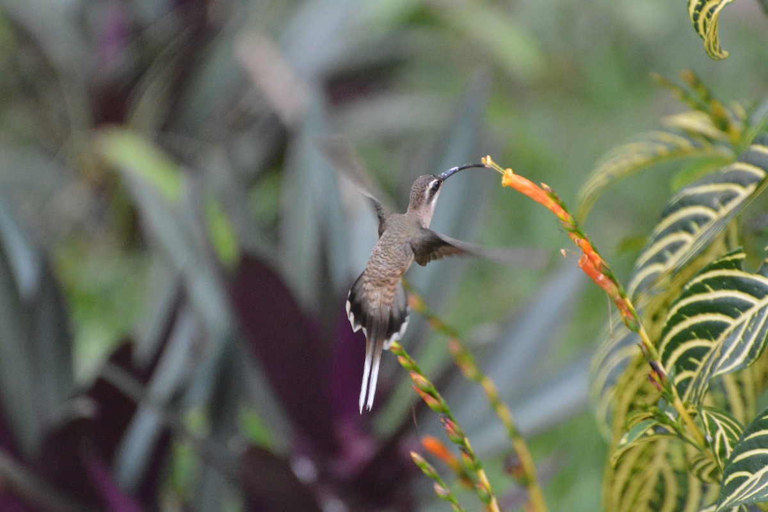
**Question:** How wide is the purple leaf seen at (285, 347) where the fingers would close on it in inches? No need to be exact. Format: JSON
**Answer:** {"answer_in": 2}

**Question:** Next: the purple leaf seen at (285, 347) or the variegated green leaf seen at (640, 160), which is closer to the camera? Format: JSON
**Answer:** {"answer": "variegated green leaf"}

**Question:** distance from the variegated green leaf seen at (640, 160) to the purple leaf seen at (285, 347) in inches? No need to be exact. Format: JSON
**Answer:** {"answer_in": 17}

